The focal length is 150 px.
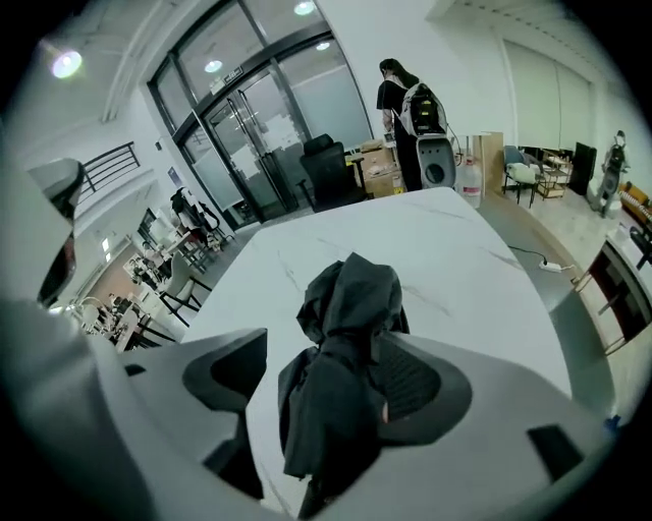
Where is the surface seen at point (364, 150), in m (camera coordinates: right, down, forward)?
(0.465, -1.324, 1.638)

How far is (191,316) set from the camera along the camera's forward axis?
1725 millimetres

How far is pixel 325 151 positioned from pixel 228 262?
2380 millimetres

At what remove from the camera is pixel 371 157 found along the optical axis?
1.64 metres

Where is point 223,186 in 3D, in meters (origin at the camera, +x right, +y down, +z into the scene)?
(-2.222, -1.547, 2.813)

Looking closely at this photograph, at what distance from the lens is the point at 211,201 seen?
3020 mm

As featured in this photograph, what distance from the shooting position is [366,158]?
166.1 cm

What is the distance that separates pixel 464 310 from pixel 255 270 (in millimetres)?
457

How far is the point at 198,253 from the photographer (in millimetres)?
3002

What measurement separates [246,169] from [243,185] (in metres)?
0.35

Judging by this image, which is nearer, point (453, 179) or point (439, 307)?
point (439, 307)

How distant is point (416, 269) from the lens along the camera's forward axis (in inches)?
9.08

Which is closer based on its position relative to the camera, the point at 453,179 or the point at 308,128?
the point at 453,179

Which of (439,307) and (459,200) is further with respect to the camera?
(459,200)

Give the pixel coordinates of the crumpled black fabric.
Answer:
(351,296)

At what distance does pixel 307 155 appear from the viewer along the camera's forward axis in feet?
5.31

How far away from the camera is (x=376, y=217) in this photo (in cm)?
37.3

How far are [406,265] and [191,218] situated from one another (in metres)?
3.88
